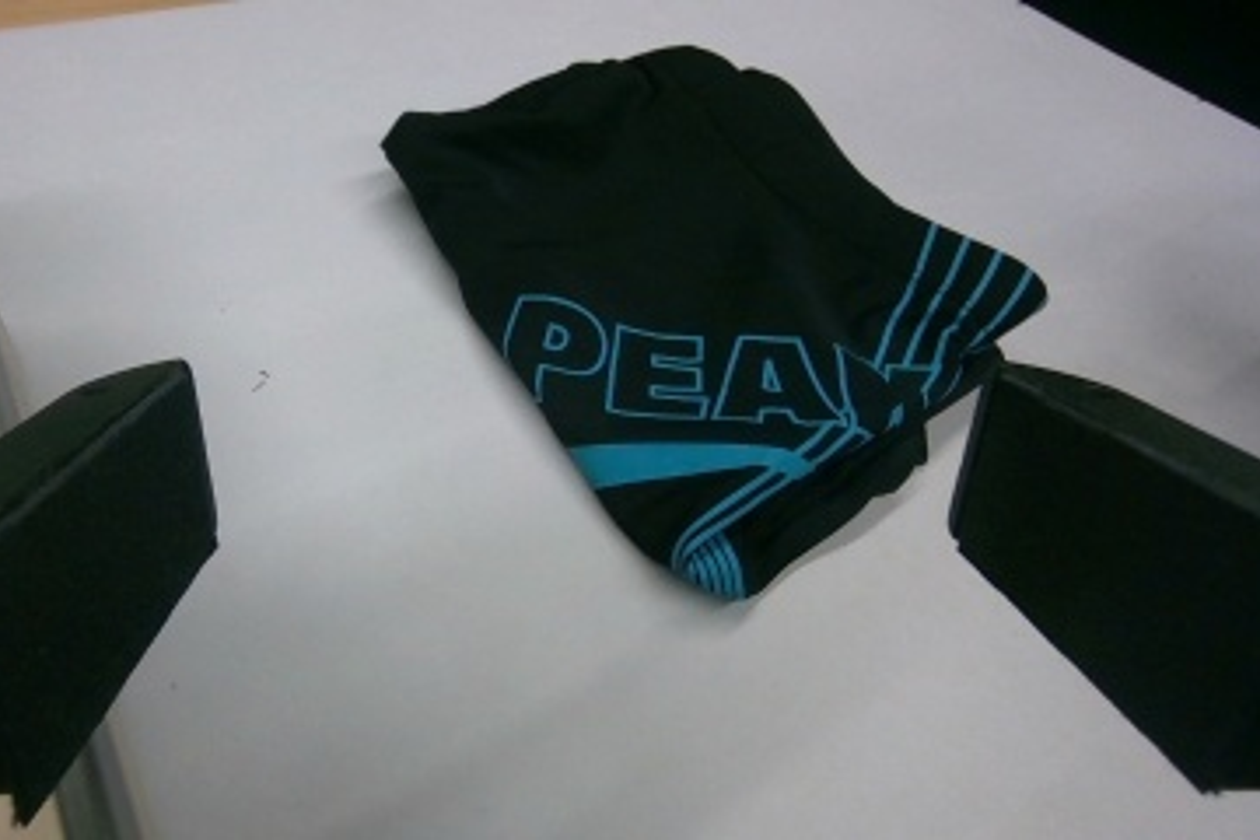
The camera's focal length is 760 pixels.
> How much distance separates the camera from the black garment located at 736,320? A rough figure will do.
10 in
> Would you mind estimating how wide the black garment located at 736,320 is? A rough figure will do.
8 in
